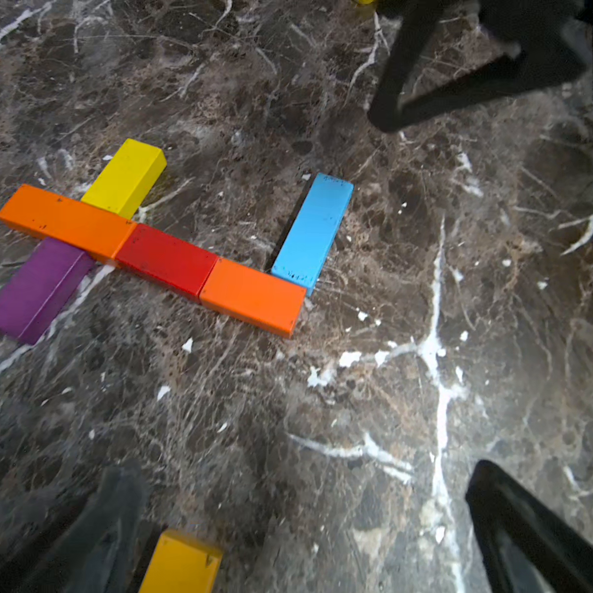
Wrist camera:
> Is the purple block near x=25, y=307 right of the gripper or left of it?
Pretty sure it's left.
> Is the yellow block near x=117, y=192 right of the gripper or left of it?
Pretty sure it's left.
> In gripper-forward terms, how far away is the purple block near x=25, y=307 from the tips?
107 millimetres ahead.
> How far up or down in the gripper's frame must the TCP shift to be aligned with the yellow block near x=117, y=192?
The gripper should go 39 millimetres up.
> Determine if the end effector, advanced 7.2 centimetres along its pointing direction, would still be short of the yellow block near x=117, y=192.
Yes
